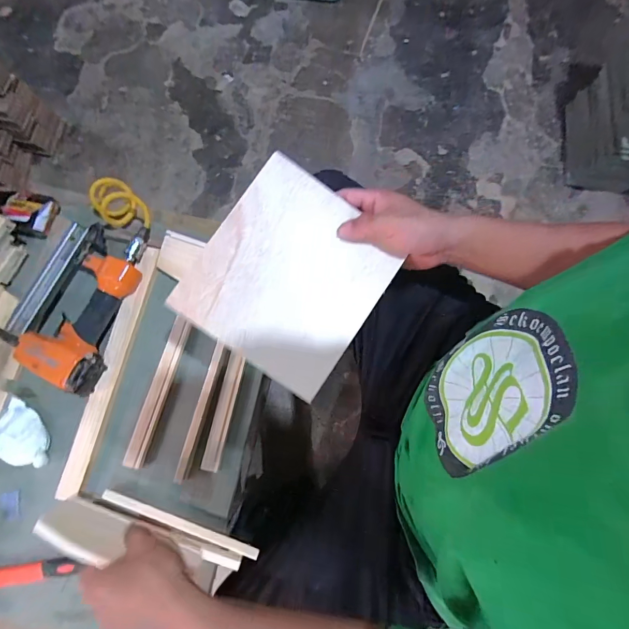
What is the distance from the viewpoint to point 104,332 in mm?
509

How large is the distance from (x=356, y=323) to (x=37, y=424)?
1.585 feet

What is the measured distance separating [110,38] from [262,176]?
1.496 meters

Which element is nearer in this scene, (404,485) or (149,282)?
(404,485)

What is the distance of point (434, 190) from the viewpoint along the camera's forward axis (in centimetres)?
116.6

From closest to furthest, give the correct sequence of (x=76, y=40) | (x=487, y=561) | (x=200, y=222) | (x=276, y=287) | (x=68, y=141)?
(x=487, y=561) < (x=276, y=287) < (x=200, y=222) < (x=68, y=141) < (x=76, y=40)

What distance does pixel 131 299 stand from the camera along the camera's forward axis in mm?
551

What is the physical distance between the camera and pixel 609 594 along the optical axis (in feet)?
0.524

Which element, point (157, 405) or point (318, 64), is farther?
point (318, 64)

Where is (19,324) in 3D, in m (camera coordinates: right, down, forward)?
(-0.439, 0.016, 0.508)

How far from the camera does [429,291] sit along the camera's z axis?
0.497 meters

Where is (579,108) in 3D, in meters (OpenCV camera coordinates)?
(0.872, -0.678, 1.237)

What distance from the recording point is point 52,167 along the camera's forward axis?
45.66 inches

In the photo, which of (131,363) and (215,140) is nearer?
(131,363)

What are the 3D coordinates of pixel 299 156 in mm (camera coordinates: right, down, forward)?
(-52, -506, 1163)

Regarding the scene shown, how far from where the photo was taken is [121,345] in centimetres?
53.9

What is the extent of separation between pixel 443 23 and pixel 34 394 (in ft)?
5.400

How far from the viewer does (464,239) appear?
39.1 cm

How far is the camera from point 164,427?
521mm

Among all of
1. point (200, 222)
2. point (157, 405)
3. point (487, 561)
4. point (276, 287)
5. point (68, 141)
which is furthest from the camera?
point (68, 141)

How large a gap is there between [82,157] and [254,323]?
120.1 cm

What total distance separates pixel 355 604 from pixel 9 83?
150.7 cm

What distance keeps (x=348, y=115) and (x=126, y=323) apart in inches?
41.51
